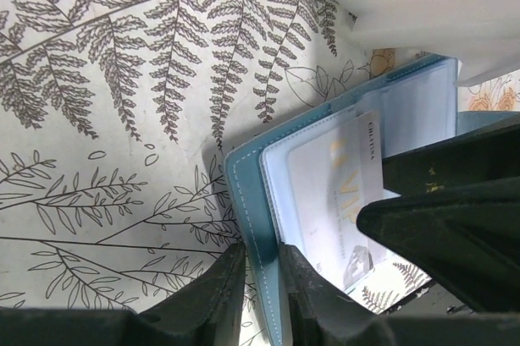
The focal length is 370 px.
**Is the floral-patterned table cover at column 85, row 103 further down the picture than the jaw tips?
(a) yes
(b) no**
b

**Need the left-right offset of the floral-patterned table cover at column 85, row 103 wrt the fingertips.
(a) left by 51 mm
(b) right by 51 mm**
a

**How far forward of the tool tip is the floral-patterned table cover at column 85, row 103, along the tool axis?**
8 mm

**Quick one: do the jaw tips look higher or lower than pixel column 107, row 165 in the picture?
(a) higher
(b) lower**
b

